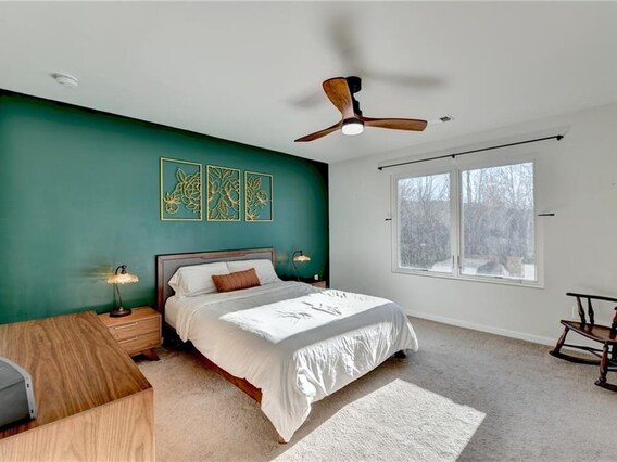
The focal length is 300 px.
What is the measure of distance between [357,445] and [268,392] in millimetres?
653

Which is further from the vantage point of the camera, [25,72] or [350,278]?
[350,278]

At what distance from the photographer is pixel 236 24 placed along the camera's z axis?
183 centimetres

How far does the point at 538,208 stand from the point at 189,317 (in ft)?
13.0

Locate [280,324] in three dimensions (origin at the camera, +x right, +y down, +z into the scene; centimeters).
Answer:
(-22, 77, 246)

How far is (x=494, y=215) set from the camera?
144 inches

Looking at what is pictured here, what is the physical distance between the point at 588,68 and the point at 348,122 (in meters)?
1.92

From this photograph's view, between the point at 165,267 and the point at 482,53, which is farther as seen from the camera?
the point at 165,267

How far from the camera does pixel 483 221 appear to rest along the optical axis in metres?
3.74

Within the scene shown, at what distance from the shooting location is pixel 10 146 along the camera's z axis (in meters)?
2.82

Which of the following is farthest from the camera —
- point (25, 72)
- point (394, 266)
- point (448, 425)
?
point (394, 266)

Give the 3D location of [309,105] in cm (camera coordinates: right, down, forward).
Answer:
(1, -124, 297)

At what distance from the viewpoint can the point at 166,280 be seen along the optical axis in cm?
366

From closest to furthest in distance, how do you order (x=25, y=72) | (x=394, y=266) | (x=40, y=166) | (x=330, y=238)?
1. (x=25, y=72)
2. (x=40, y=166)
3. (x=394, y=266)
4. (x=330, y=238)

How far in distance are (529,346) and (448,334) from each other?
2.76ft

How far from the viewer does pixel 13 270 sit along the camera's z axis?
2828mm

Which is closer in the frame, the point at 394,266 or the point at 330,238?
the point at 394,266

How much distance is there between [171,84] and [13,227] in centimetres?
193

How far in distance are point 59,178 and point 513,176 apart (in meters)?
4.93

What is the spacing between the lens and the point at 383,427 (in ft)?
6.68

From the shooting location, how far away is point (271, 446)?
1909 mm

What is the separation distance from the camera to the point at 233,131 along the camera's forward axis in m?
3.83

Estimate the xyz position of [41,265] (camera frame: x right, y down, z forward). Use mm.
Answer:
(-2500, 322, 2956)
